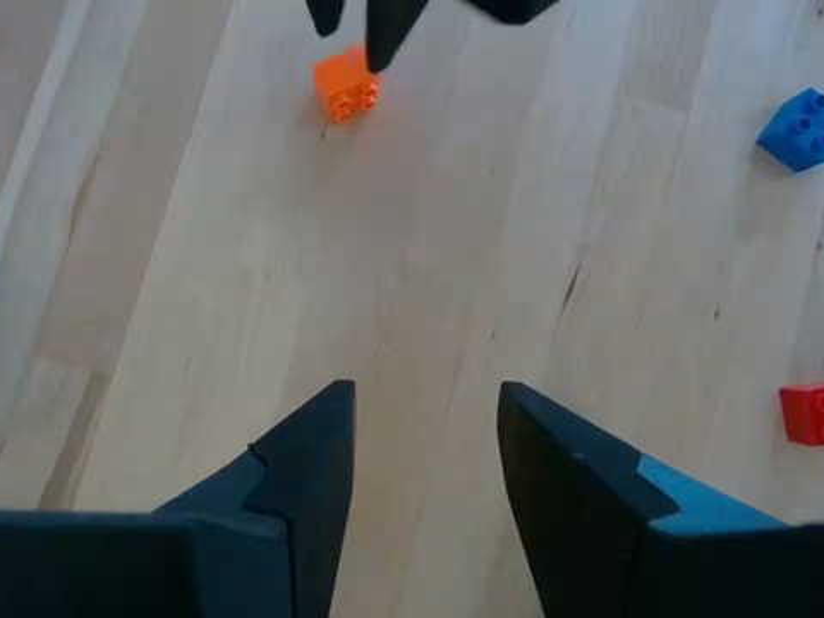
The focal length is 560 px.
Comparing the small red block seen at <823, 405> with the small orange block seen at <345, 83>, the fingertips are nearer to the small orange block.
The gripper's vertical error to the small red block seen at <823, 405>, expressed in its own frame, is 9.8 cm down.
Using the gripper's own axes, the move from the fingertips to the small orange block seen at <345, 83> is 2.8 cm to the left, 7.1 cm up and 24.3 cm forward.
